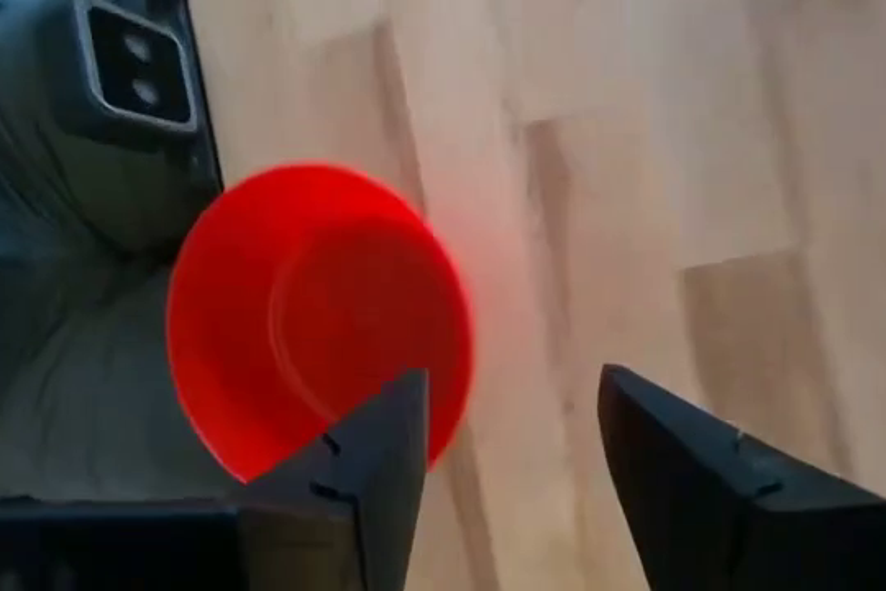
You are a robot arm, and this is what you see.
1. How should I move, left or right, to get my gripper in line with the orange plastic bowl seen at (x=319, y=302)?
left
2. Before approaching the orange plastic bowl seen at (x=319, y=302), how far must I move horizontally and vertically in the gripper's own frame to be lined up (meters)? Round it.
0.07 meters left, 0.03 meters down
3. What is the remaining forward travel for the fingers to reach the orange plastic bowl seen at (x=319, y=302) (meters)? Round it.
0.12 meters
